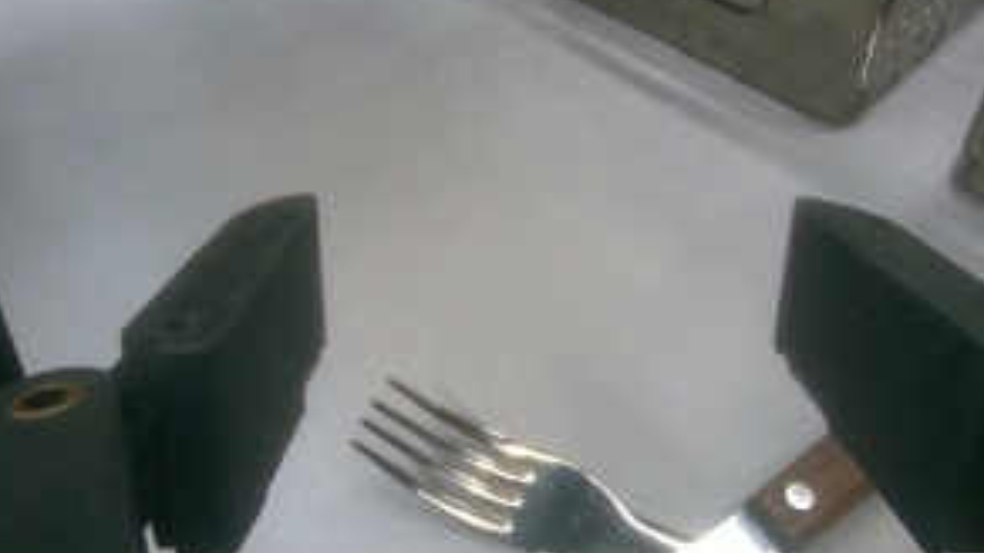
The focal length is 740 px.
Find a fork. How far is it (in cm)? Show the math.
Location: (507, 487)
Edges: (494, 541), (538, 454)
Span in pixels = sqrt((538 - 494)^2 + (541 - 454)^2) = 97 px
Real span: about 2.3 cm
Distance from the camera = focal length * real span / span in pixels = 740 * 2.3 / 97 = 17.5 cm
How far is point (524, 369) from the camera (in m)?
0.20
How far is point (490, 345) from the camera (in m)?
0.21
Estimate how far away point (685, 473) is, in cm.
17.5
